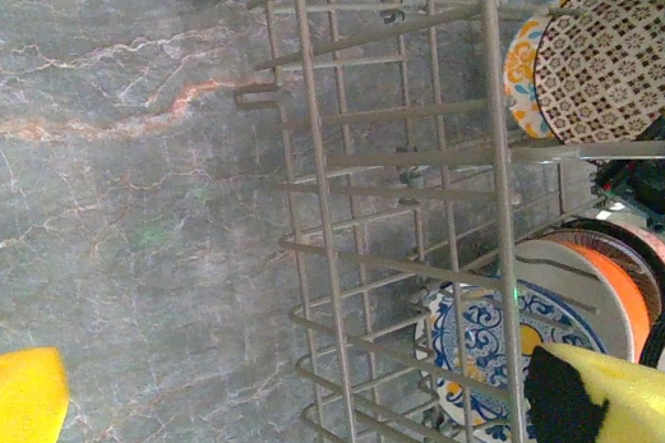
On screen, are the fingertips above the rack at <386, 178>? No.
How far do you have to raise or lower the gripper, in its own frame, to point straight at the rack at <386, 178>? Down: 82 mm.
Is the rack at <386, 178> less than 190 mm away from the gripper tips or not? No.
